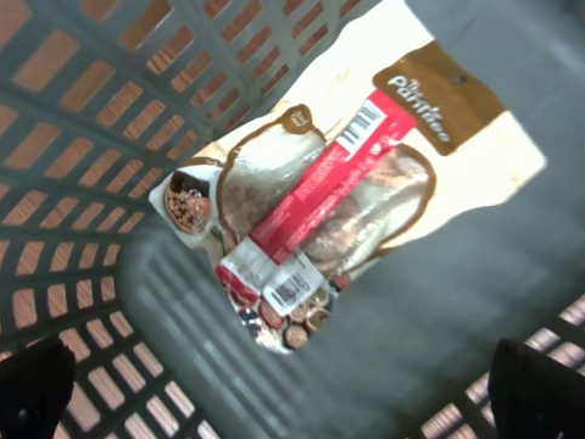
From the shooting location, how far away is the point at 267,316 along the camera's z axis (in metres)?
0.265

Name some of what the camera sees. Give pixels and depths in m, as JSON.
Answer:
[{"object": "snack packet", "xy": [335, 194], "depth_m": 0.252}]

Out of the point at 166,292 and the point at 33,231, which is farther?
the point at 166,292

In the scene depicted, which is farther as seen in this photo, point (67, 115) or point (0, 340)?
point (0, 340)

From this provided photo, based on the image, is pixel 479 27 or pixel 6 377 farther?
pixel 479 27

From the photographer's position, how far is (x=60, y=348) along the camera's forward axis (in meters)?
0.091

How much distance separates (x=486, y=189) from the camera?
260 mm

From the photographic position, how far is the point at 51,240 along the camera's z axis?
0.735 feet

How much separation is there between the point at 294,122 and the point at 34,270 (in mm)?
187

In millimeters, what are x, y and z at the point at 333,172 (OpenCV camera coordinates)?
(26, -30, 253)

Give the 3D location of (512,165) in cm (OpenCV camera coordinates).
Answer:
(14.1, -3.5, 26.1)

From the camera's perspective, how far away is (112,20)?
15.0 centimetres

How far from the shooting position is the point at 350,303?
28.1 cm

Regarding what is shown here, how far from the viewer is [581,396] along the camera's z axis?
0.067 m

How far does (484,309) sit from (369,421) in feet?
0.359

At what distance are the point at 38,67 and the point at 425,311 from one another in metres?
0.257

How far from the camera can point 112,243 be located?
27.6 cm

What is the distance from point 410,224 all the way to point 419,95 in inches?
3.30
